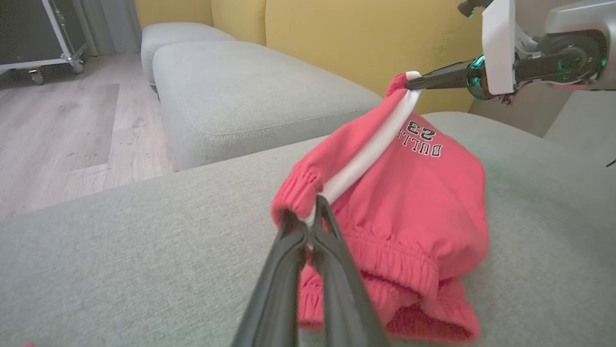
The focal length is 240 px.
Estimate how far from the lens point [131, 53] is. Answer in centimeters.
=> about 250.0 cm
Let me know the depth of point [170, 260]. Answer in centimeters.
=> about 17.7 cm
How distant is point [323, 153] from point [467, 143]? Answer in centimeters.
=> about 35.9 cm
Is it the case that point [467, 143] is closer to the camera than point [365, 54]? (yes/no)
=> yes
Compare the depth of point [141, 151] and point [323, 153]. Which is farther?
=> point [141, 151]
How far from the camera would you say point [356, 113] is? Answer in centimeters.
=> about 59.9 cm
